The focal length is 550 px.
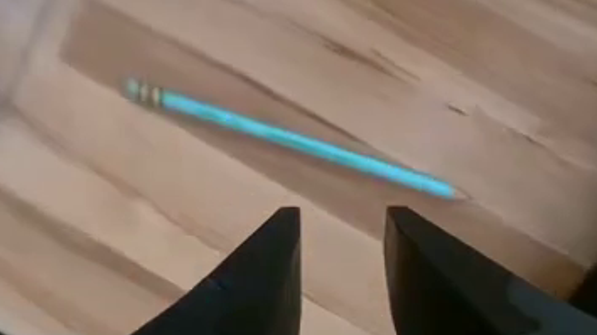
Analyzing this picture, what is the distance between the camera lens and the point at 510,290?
0.235 ft

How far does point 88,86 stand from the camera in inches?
11.89

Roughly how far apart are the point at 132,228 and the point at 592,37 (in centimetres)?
26.8

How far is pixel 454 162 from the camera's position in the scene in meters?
0.29

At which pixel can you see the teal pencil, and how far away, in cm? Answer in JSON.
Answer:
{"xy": [287, 137], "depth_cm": 29.5}

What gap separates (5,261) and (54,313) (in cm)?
4.5

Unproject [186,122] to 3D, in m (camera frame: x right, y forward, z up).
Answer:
(-0.062, 0.302, 0.025)

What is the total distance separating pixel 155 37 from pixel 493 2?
0.570ft

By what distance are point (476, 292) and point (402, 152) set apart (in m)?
0.22

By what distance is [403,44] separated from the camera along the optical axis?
27.4 centimetres

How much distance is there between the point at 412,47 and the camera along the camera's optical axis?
0.900ft

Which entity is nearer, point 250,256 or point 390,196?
point 250,256

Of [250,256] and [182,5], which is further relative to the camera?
[182,5]

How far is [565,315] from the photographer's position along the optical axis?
6.6 centimetres

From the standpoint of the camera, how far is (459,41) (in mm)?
270

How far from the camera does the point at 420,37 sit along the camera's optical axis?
272 mm

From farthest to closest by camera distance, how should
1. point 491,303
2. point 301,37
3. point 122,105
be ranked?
point 122,105 > point 301,37 > point 491,303

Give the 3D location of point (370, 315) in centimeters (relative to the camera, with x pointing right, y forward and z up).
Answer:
(4.2, 32.7, -8.7)
